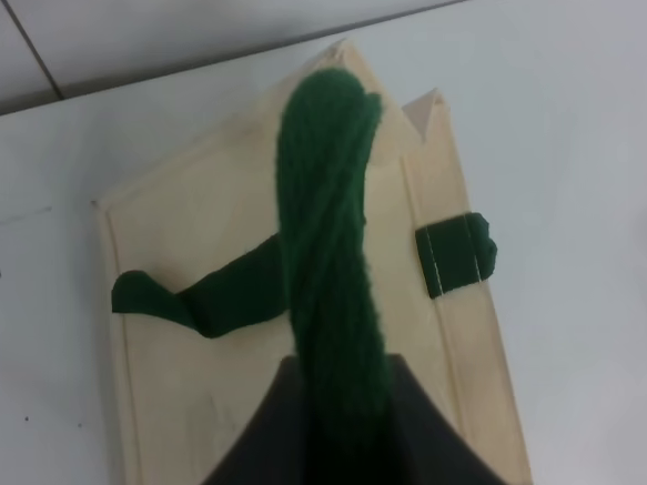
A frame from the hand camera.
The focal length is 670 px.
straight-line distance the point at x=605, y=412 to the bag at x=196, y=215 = 31.4 cm.
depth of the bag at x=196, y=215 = 46.1 cm.
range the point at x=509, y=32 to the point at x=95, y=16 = 31.3 cm.
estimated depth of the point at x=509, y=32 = 54.0 cm.
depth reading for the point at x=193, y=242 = 45.4 cm.
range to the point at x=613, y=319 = 49.0 cm.
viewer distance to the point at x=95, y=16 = 46.0 cm.
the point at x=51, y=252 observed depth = 46.6 cm.
